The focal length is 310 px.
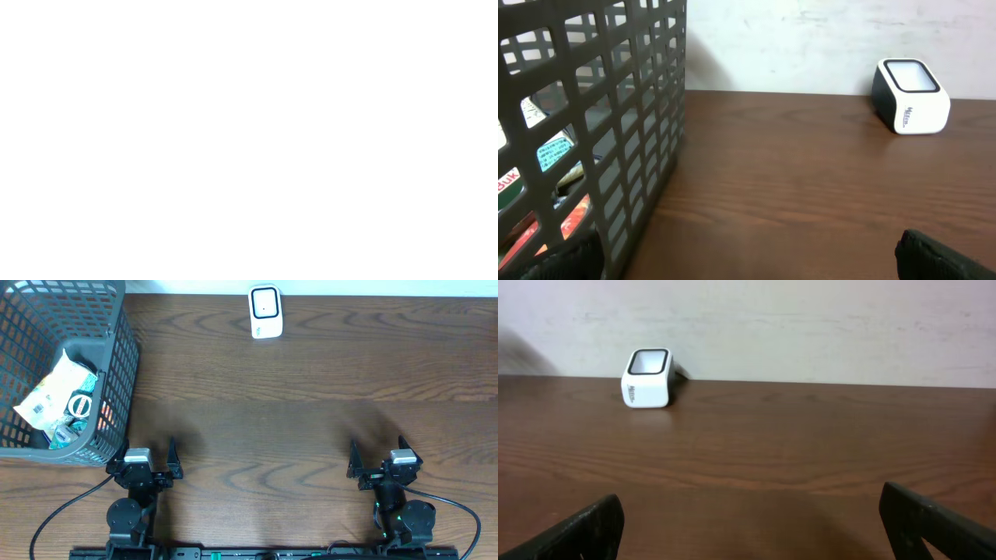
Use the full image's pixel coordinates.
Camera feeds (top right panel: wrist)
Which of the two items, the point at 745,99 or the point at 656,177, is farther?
the point at 745,99

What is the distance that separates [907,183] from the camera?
14.86 inches

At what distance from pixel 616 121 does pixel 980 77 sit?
65.6 centimetres

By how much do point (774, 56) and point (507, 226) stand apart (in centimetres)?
48.9

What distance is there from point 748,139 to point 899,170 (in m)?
0.21

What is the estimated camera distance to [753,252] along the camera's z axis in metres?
0.29

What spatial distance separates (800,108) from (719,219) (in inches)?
11.27

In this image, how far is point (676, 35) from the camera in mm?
307

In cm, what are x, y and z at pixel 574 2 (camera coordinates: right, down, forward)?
(-8.0, -6.4, 14.0)

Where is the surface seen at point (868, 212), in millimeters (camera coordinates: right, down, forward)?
(135, 80, 337)

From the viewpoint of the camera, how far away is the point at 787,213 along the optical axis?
33.6cm

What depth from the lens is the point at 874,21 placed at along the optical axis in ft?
1.70

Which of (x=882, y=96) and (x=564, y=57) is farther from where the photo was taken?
(x=882, y=96)

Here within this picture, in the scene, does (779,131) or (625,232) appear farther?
(779,131)

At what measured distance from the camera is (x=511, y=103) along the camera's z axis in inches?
4.49

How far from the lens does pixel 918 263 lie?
0.08 m

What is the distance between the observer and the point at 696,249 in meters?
0.29
